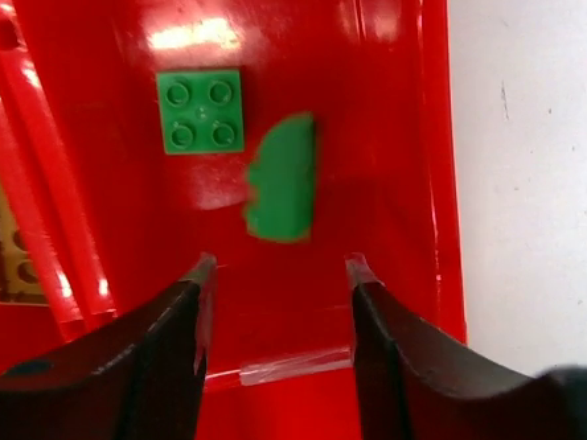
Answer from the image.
farther target (the spot at pixel (x=550, y=263), the green square brick @ (x=201, y=111)): The spot at pixel (x=550, y=263).
distance the red bin @ (x=395, y=87) to the green square brick @ (x=201, y=111): 7.5cm.
camera depth of the red bin @ (x=395, y=87): 17.4cm.
the spot at pixel (x=335, y=434) camera range: 30.0cm.
the spot at pixel (x=91, y=370) depth estimate: 7.5cm.
the spot at pixel (x=430, y=374) observed depth: 7.2cm.
distance the spot at pixel (x=505, y=28) to the spot at pixel (x=430, y=374): 19.2cm.
